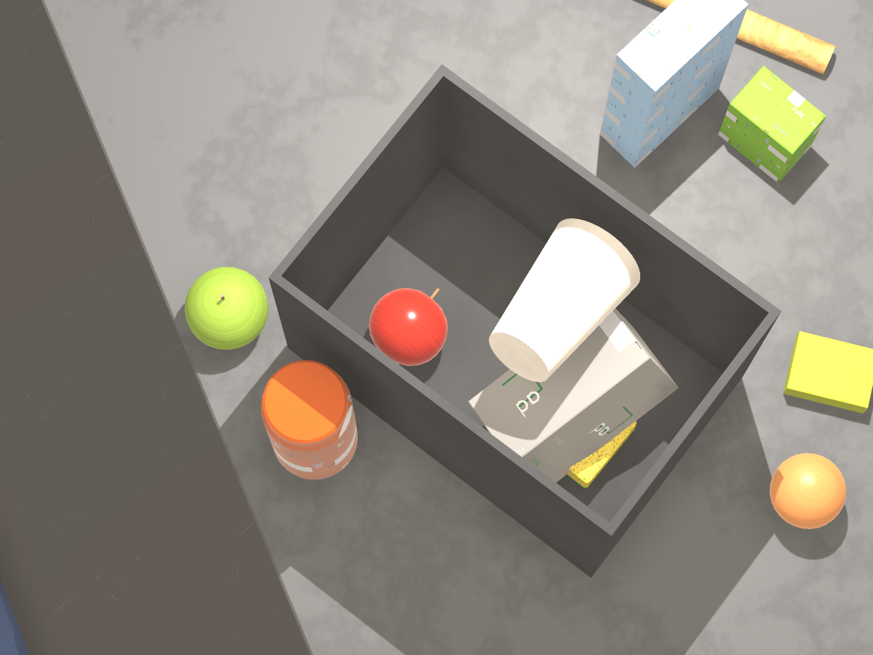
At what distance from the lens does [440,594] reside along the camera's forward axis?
181.1 cm

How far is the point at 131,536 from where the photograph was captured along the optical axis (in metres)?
2.43

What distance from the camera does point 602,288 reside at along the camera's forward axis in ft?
5.56

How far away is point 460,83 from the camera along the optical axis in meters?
1.68

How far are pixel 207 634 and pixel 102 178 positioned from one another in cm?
50.6

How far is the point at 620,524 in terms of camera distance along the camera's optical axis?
1.61 meters

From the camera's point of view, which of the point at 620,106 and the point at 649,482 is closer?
the point at 649,482

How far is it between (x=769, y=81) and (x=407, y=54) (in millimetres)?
299

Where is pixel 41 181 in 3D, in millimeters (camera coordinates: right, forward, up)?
(-426, 2519, 157)

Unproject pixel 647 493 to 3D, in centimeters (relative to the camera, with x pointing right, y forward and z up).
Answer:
(15.3, 168.9, -12.0)

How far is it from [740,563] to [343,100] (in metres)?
0.49

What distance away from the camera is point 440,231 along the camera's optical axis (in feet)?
6.16

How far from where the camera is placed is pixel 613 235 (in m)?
1.73

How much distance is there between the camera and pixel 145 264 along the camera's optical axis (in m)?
2.50

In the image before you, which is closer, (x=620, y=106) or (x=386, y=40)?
(x=620, y=106)

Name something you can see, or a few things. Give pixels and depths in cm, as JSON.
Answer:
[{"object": "jar", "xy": [310, 419], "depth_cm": 169.4}, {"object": "ball", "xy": [807, 490], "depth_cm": 177.1}]

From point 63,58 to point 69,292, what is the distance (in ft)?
0.86

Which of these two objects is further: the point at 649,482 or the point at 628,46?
the point at 628,46
